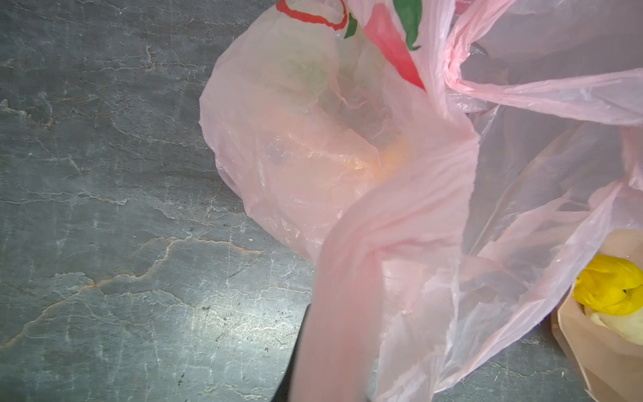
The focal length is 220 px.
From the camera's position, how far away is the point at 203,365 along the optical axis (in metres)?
0.201

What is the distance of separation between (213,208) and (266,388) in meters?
0.166

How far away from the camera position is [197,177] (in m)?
0.211

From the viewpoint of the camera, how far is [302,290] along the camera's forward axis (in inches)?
8.93

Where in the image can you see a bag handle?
(351,295)

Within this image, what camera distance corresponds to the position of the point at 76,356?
179 mm

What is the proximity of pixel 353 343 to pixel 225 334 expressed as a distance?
0.183 m

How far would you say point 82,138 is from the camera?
19.0 centimetres

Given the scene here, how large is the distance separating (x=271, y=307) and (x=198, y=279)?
0.072 m

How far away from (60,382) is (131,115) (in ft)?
0.681

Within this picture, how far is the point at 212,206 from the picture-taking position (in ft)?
0.695

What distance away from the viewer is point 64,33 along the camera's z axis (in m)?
0.192

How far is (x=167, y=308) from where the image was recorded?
0.197 meters

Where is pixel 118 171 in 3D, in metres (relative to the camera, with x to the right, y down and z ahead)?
(-0.176, -0.018, 0.195)

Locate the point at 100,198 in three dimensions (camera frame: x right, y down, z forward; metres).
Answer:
(-0.187, 0.004, 0.191)
